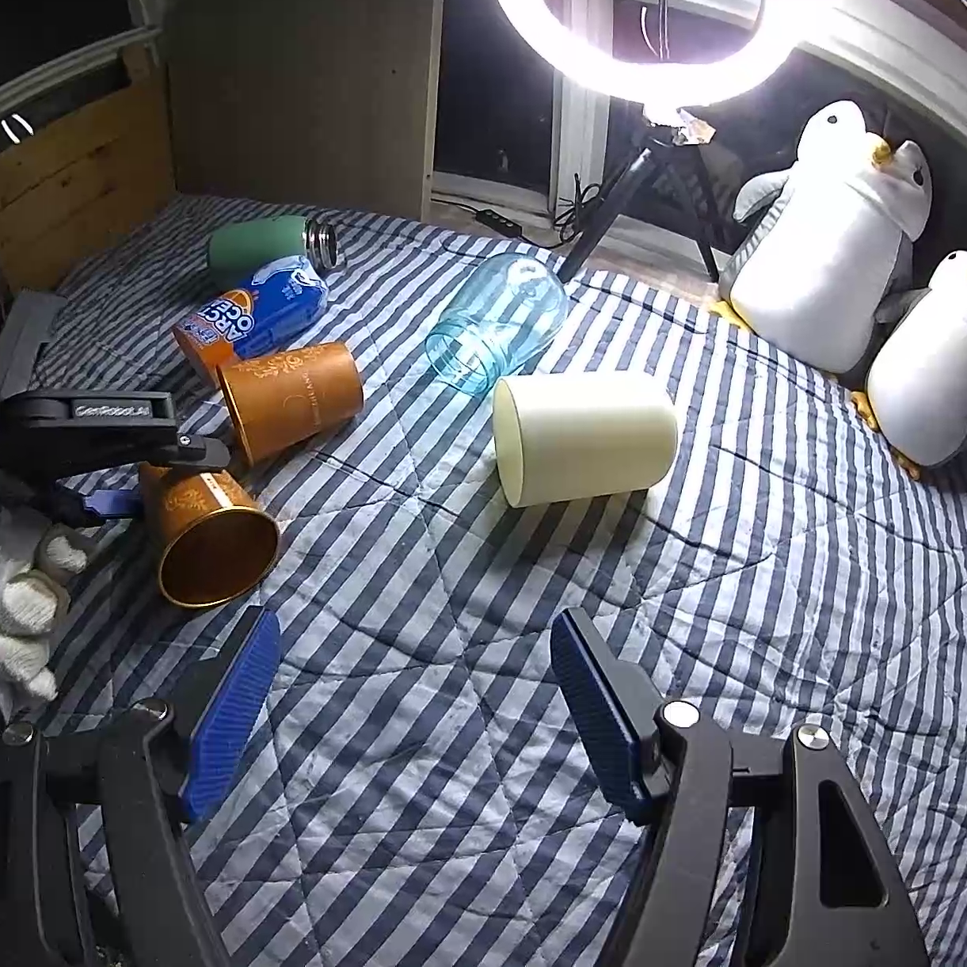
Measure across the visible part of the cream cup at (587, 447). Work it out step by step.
Physical size ~ 6.9 cm
Opposite edges: (578, 373), (594, 497)
Apparent size = sqrt((594 - 578)**2 + (497 - 373)**2) = 125 px
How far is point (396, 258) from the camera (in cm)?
47.6
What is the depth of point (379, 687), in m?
0.236
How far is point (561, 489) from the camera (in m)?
0.258
